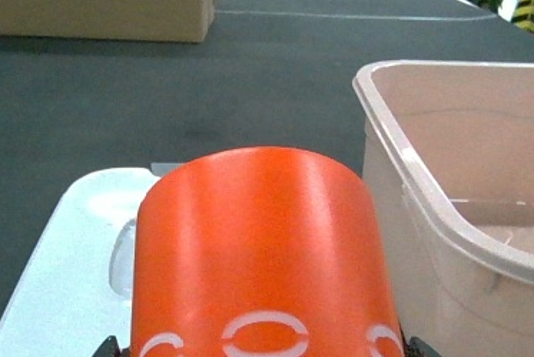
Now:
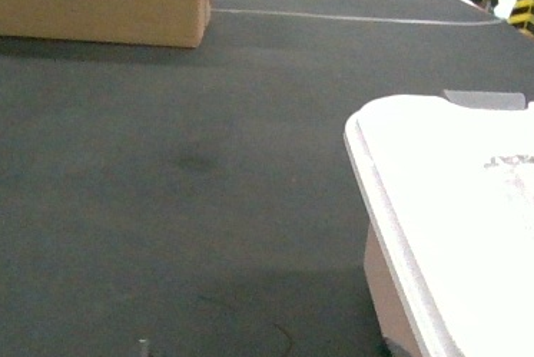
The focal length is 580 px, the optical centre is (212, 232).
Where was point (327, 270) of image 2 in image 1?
hidden
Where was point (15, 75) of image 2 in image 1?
[29, 67]
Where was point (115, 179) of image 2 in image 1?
[126, 148]
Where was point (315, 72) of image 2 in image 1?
[315, 60]
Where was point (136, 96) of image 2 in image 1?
[144, 83]
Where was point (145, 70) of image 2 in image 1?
[152, 62]
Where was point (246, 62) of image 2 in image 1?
[249, 53]
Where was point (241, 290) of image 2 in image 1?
hidden
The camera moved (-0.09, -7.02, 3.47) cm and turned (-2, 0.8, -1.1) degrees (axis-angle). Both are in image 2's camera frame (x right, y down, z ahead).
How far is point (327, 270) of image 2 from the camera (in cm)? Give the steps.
Match in image 1: hidden, so can't triangulate
Estimated depth ~ 54.3 cm
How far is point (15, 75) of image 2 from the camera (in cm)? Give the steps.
Match in image 1: (29, 67)
Lens distortion: small
Without the rotation = (29, 67) rotated by (2, -0.8, 1.1) degrees = (21, 40)
Disparity in y = 40 - 75 = -35 px
Pixels from centre = 40 - 232 = -192 px
Depth = (focal length * move down - pixels from centre * move ahead) / disparity = (580 * (-7.02) - (-192) * 3.47) / (-35) = (-4071.6 - (-666.24)) / (-35) = -3405.36 / (-35) = 97.3 cm
